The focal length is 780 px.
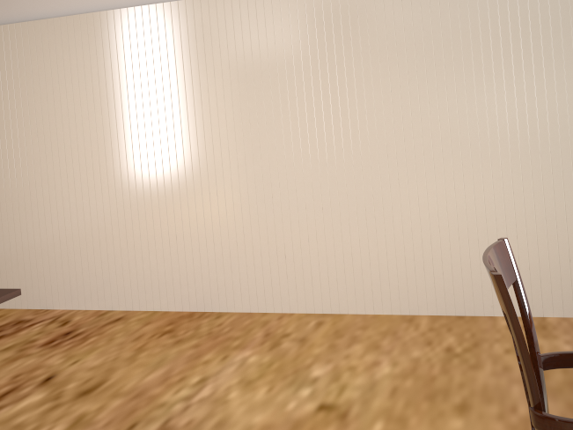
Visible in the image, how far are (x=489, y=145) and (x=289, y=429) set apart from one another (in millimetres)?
1967

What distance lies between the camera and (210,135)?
476 centimetres

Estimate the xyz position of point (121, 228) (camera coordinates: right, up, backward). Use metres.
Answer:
(-1.07, -0.09, -5.06)

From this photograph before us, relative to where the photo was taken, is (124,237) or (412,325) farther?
(124,237)

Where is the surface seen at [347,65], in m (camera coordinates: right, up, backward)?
(0.35, 0.86, -4.44)

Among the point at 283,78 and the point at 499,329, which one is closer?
the point at 499,329

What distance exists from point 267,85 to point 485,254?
314 centimetres

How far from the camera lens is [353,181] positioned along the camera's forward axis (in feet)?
14.9

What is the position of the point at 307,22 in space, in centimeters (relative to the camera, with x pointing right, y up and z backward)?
(13, 112, -446)

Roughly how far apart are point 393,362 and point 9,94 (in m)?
3.11

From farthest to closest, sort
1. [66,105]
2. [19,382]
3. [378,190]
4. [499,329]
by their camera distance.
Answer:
1. [66,105]
2. [378,190]
3. [499,329]
4. [19,382]

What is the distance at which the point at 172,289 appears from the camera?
5017 mm

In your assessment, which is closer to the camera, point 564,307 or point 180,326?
point 564,307

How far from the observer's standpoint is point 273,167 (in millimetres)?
4679

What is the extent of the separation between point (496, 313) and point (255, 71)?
1.93 metres

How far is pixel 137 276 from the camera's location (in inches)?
200

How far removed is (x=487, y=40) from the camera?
13.7 feet

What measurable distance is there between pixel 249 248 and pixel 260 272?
0.16m

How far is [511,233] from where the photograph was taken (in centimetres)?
434

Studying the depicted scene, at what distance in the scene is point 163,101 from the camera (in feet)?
15.8

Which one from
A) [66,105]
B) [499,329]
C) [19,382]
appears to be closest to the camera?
[19,382]

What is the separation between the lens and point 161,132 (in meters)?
4.86

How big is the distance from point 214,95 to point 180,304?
1.34 meters
